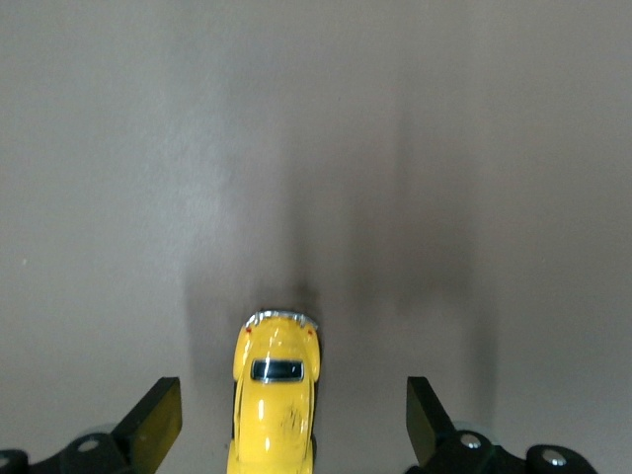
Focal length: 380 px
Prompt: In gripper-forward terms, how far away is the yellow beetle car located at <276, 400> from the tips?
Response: 1.8 cm along the approach axis.

